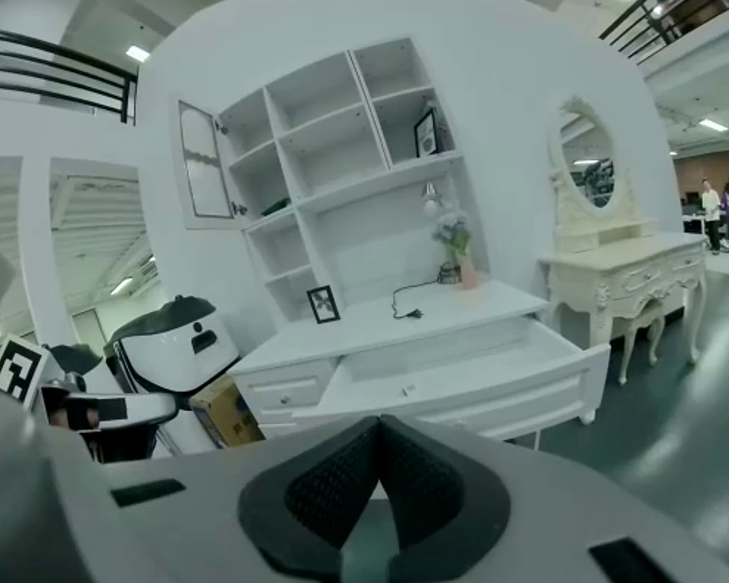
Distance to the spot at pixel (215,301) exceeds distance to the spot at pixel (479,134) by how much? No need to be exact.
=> Approximately 0.47 m.
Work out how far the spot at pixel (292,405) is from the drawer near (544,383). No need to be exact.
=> Roughly 0.70 m in a straight line.
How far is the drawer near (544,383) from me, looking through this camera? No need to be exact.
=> Maybe 0.28 m.
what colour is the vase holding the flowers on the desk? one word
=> Pink
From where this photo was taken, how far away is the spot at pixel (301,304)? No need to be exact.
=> It's about 1.23 m away.
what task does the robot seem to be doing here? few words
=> Opening or closing a desk drawer
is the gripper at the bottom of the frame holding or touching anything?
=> No, nothing is visible between its fingers.
